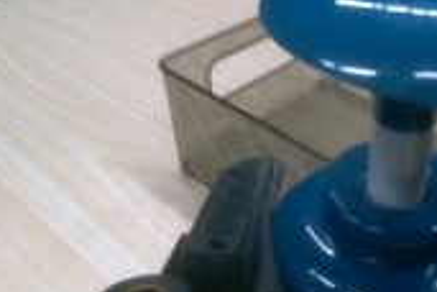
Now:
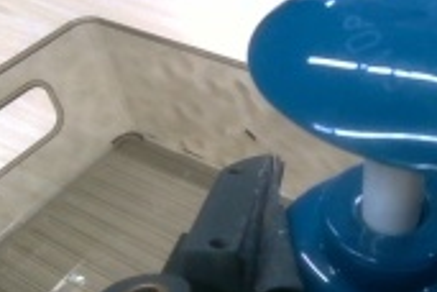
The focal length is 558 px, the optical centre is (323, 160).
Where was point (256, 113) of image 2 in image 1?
out of view
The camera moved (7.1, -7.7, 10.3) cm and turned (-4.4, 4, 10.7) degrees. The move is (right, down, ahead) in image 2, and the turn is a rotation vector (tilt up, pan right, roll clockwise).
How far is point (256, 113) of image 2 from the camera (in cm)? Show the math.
Same point in image 1: out of view, so can't triangulate
Estimated depth ≈ 26.1 cm
